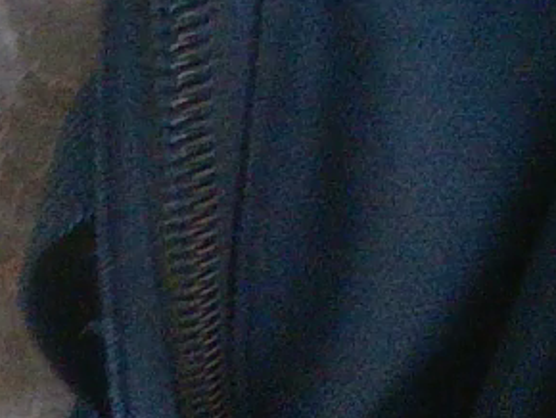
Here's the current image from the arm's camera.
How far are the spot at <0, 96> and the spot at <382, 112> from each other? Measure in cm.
about 5.1 cm
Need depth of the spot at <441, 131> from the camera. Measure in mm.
about 109 mm
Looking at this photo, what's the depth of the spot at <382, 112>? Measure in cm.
about 10.7 cm
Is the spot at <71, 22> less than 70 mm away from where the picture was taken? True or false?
false
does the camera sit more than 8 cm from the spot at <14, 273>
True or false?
true
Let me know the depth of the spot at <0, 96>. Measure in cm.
about 9.6 cm
